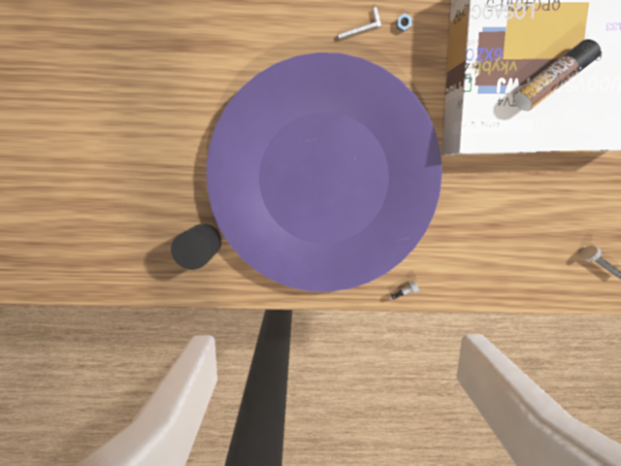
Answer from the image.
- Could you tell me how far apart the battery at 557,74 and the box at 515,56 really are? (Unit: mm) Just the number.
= 39
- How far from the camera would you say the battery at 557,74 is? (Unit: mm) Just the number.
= 281
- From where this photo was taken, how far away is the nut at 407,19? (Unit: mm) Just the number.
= 322
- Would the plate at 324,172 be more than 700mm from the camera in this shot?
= nope
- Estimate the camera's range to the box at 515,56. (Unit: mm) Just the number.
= 296
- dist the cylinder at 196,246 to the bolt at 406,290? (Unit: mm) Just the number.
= 234
